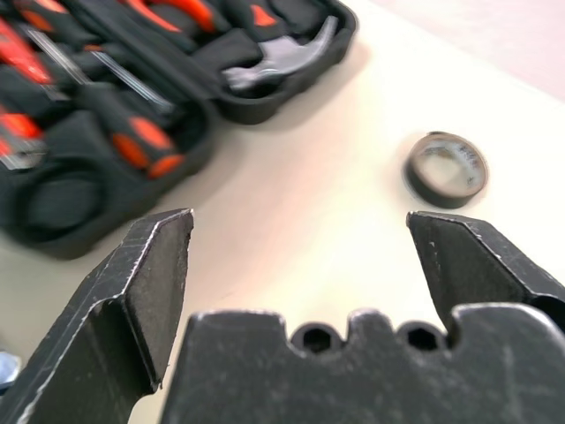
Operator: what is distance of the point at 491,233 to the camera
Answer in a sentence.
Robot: The z-distance from the camera to the point at 491,233 is 0.073 m.
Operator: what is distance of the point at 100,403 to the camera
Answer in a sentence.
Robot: The z-distance from the camera to the point at 100,403 is 0.057 m.
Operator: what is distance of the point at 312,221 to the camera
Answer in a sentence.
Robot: The z-distance from the camera to the point at 312,221 is 0.223 m.
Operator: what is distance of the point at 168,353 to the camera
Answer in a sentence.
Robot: The z-distance from the camera to the point at 168,353 is 0.074 m.
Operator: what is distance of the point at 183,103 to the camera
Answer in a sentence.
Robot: The z-distance from the camera to the point at 183,103 is 0.240 m.
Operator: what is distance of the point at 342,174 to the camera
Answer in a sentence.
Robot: The z-distance from the camera to the point at 342,174 is 0.239 m.
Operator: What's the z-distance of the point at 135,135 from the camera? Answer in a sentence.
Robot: The depth of the point at 135,135 is 0.218 m.
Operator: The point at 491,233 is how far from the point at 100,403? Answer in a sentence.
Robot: Taking depth into account, the point at 100,403 and the point at 491,233 are 0.079 m apart.
